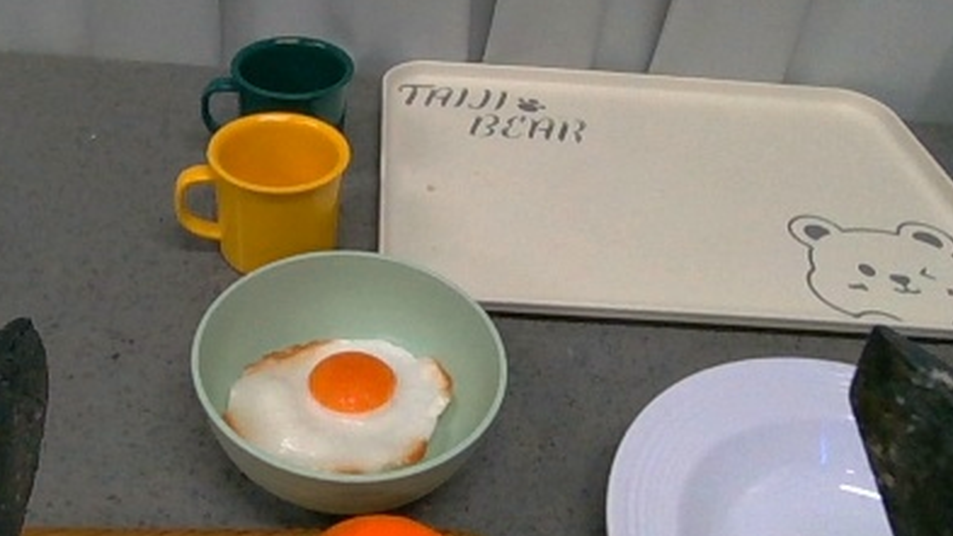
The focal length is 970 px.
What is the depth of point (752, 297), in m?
0.543
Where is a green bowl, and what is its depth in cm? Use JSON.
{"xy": [335, 292], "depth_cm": 46.6}
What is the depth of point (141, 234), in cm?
56.6
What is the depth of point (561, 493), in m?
0.425
